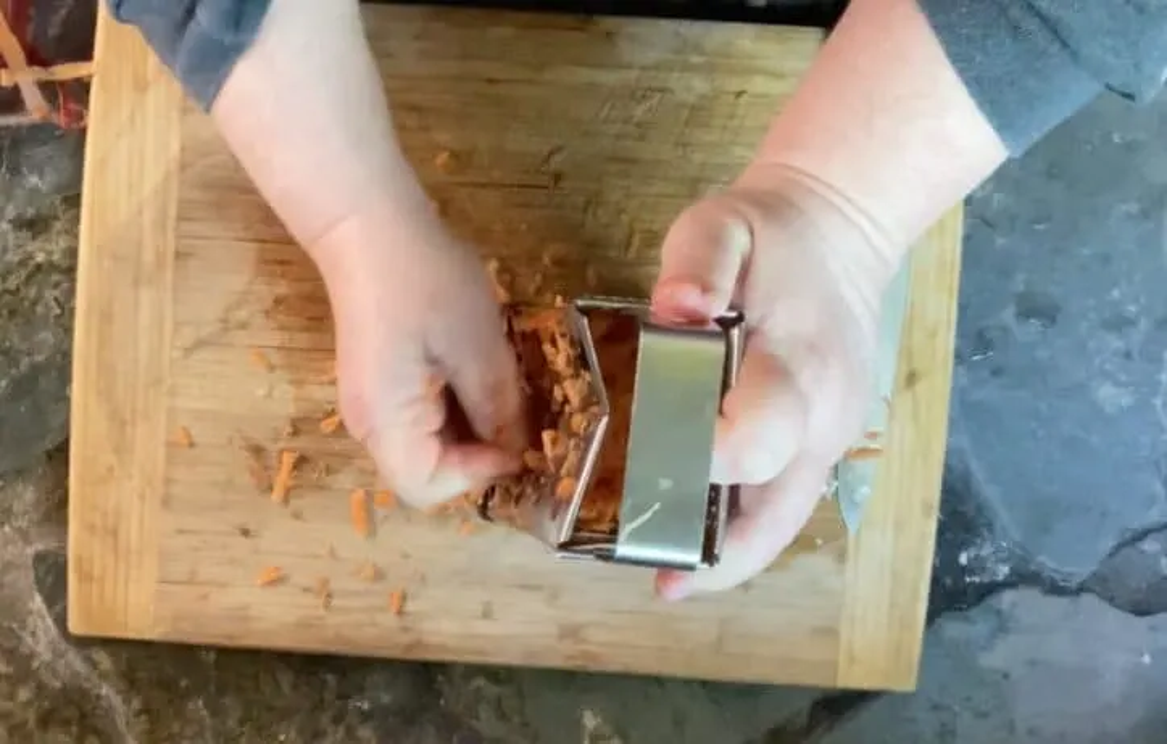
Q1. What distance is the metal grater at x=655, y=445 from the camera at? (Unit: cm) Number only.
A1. 94

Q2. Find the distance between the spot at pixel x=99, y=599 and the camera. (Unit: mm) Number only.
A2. 1324

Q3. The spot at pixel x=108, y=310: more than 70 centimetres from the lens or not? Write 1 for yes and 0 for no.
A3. 1

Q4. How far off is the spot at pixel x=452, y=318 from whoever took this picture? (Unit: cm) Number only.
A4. 121

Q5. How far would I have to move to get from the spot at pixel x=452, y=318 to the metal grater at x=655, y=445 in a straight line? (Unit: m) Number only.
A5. 0.30

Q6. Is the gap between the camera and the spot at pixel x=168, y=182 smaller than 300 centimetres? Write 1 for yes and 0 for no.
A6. 1

